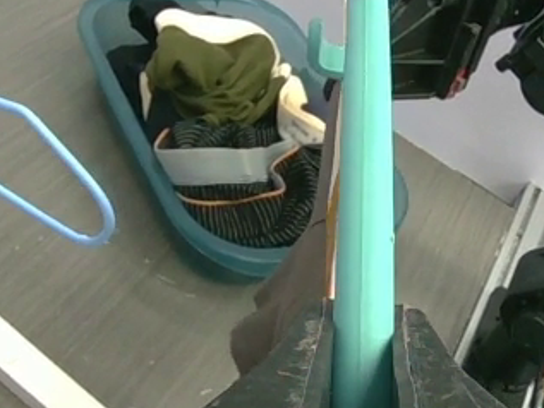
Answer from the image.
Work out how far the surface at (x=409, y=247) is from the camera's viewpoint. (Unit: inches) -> 31.8in
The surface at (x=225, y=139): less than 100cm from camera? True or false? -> true
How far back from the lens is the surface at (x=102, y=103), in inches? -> 31.6in
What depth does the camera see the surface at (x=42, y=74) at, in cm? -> 80.3cm
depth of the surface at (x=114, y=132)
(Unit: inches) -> 30.8in
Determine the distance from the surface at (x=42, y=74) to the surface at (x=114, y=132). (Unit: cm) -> 10.0cm
